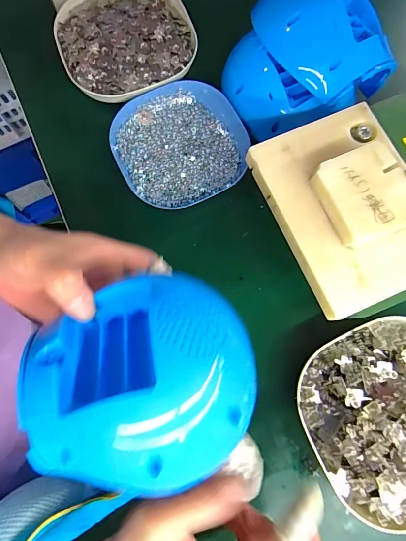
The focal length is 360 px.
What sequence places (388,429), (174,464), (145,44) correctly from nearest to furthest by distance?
1. (174,464)
2. (388,429)
3. (145,44)

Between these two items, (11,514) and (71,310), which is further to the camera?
(11,514)

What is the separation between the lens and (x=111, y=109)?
0.349 m

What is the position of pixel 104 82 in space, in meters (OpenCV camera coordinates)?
(-0.102, -0.196, 0.346)

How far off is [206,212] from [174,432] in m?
0.196

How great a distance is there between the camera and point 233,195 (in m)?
0.342

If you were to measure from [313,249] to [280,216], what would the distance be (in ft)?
0.118

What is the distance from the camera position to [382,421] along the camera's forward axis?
30.3cm

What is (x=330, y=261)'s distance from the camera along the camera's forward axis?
277 millimetres

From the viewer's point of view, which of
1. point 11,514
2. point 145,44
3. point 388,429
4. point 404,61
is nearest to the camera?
point 11,514

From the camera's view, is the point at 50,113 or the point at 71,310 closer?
the point at 71,310

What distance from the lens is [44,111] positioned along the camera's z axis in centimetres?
35.2

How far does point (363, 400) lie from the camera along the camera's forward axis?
0.304 m

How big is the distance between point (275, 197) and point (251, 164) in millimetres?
37

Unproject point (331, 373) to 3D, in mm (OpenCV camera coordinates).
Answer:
(103, 79, 316)

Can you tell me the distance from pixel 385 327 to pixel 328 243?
104 mm

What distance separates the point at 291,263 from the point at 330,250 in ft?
0.265

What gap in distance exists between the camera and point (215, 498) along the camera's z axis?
244 millimetres

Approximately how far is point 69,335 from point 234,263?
18.5cm

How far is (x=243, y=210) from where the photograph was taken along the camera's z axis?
349 millimetres

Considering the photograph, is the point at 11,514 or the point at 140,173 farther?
the point at 140,173

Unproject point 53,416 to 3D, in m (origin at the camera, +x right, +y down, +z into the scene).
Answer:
(-0.081, 0.076, 0.202)

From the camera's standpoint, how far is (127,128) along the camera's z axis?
1.159 ft
